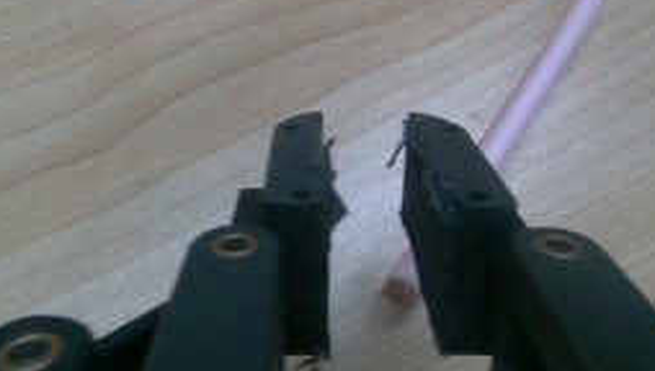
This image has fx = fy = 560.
From where the picture was taken, the point at (344,50) is about 161 millimetres away.
Taking depth into account, the pink toothbrush seen at (558,55) and the point at (449,148) are 83 millimetres apart.
The depth at the point at (1,230) is 132 millimetres.
The direct distance between the point at (3,207) and the point at (1,230) works out to 6 millimetres.
